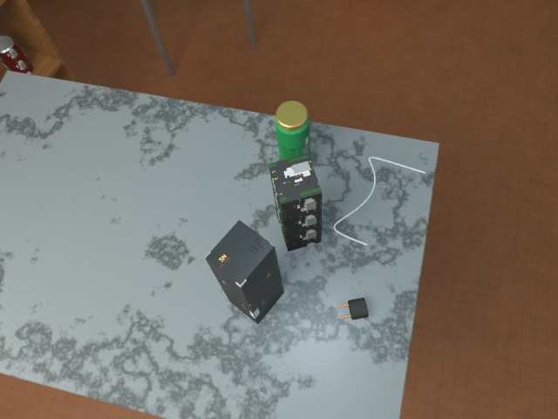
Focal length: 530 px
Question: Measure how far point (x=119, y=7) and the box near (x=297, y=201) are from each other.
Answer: Approximately 2.121 m.

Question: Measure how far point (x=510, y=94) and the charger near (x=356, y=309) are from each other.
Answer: Approximately 1.631 m.

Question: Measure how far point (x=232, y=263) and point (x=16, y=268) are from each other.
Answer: Approximately 0.509 m.

